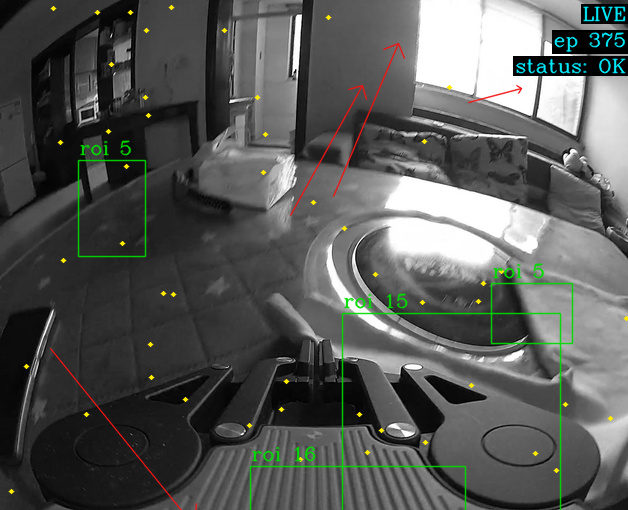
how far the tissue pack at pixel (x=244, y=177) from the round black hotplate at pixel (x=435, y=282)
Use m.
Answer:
0.29 m
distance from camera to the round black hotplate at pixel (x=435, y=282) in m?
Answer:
0.29 m
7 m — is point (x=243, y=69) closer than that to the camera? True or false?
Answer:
true
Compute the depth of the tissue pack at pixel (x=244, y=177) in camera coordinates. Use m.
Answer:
0.38 m
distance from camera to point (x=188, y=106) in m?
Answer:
1.94 m
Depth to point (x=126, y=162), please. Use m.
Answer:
2.13 m
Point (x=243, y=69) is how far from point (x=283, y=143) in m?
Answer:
1.35 m
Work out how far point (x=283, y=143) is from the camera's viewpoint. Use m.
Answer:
3.71 m
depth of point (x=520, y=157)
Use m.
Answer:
1.56 m
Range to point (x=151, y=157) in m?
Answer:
2.16 m
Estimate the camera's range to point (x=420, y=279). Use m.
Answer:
0.30 m
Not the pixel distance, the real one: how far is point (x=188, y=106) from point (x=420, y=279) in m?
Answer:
2.45 m
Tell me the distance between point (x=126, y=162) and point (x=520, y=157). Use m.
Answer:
3.25 m
